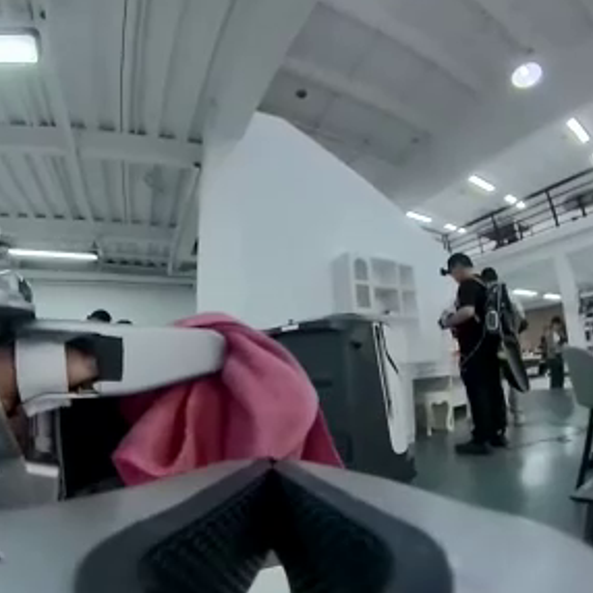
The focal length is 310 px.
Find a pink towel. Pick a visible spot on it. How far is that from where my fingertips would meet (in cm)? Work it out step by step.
Where the fingertips would meet: pixel (261, 452), depth ≈ 10.7 cm
Pink towel: pixel (258, 407), depth ≈ 15.6 cm
Forward = object depth - fingertip depth = 15.6 - 10.7 = 4.9 cm
Right of the fingertips ≈ -0.5 cm
Down from the fingertips ≈ -0.1 cm
Total distance = sqrt(forward^2 + right^2 + down^2) = sqrt(4.9^2 + (-0.5)^2 + (-0.1)^2) = 4.9 cm
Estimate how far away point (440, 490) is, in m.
1.536
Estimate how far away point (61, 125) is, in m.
1.738
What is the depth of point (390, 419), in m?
1.595
